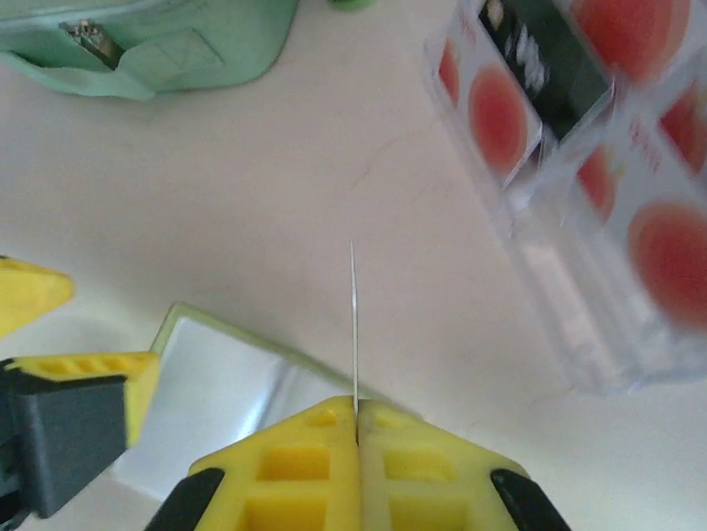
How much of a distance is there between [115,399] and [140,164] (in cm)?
21.9

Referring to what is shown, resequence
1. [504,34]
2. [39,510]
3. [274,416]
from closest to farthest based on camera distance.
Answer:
[39,510]
[504,34]
[274,416]

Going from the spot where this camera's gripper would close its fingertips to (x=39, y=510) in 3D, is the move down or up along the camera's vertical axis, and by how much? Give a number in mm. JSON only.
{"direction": "down", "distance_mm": 58}

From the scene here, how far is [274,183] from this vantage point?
28.8 centimetres

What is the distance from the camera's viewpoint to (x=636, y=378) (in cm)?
20.0

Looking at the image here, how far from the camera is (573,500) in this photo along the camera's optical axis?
0.659 feet

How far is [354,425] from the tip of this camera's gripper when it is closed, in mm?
17

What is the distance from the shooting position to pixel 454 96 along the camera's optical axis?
25.2 cm

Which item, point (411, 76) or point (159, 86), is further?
point (159, 86)

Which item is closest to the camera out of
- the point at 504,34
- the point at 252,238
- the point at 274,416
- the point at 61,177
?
the point at 504,34

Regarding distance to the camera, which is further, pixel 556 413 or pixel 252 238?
pixel 252 238

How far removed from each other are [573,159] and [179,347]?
257 mm

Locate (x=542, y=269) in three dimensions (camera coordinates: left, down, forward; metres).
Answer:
(-0.099, 0.002, 0.223)

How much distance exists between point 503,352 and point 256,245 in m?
0.163

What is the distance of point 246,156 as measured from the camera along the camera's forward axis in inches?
11.80

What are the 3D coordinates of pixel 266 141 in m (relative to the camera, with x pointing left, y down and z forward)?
(0.058, -0.085, 0.297)

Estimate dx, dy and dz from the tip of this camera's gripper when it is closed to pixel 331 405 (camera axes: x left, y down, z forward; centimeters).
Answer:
(0.5, -0.6, -0.8)

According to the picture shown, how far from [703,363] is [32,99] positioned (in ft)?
1.736

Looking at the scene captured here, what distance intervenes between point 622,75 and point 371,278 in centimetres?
15.1

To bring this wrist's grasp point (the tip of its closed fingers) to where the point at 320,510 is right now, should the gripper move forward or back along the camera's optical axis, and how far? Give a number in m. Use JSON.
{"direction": "back", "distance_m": 0.036}

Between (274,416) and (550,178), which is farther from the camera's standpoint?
(274,416)

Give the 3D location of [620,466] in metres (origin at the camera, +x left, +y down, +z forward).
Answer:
(-0.123, 0.092, 0.197)

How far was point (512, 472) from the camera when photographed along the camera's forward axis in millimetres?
63

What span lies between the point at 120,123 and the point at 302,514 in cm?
37.0

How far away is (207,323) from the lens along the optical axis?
0.285 m

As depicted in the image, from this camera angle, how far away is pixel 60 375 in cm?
16.0

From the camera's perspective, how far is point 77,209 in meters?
0.346
